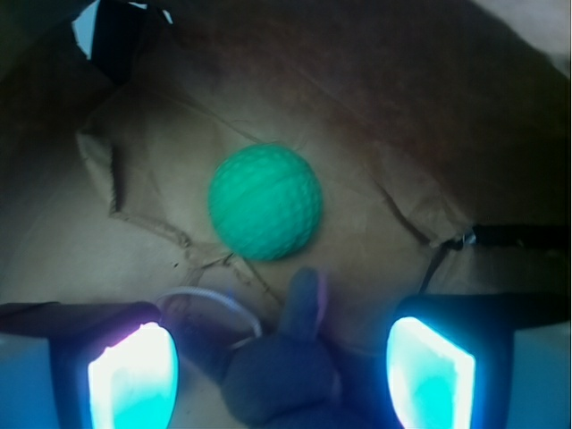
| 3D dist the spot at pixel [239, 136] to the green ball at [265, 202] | 5 cm |
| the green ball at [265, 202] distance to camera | 9 cm |
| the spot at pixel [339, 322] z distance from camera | 12 cm |
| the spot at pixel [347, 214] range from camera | 12 cm |
